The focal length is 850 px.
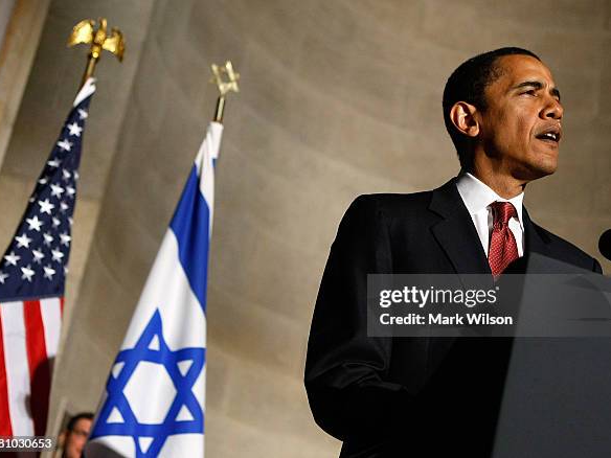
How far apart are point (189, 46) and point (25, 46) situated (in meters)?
1.45

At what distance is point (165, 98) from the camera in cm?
602

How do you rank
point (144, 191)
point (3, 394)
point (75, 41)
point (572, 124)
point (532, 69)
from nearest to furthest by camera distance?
1. point (532, 69)
2. point (3, 394)
3. point (75, 41)
4. point (144, 191)
5. point (572, 124)

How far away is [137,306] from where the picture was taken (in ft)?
13.9

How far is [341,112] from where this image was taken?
6811mm

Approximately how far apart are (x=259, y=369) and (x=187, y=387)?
222cm

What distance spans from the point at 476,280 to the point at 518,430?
0.46 metres

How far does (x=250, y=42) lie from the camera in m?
6.47

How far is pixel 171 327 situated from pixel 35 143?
76.5 inches

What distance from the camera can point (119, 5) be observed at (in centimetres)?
578

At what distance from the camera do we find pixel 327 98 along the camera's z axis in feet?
22.2

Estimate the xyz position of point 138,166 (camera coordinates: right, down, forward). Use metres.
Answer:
(-1.14, -0.43, 5.83)

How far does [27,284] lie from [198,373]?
3.10 feet

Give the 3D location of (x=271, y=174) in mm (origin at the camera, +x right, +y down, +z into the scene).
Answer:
(-259, -418, 6482)

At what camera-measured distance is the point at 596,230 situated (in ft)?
22.5

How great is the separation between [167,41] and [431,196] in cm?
478

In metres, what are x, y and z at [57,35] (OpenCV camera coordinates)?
(-1.65, -1.29, 5.68)

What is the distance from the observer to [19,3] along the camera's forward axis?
500 centimetres

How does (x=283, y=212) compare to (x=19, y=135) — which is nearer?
(x=19, y=135)

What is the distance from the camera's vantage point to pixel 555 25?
24.3 ft

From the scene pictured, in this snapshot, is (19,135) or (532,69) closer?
(532,69)

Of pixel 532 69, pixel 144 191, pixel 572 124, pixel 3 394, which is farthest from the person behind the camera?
pixel 572 124

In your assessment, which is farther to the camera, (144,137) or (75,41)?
(144,137)
